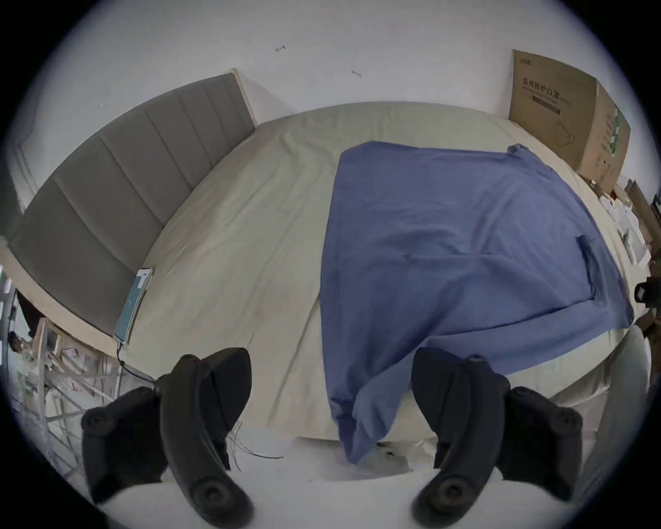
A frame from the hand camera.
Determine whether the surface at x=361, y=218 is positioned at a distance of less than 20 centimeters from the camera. No
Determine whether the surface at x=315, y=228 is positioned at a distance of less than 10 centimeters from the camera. No
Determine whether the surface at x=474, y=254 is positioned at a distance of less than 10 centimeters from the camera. No
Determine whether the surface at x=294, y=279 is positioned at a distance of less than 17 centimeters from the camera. No
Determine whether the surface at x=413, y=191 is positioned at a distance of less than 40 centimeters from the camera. Yes
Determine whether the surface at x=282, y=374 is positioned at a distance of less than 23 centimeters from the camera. Yes
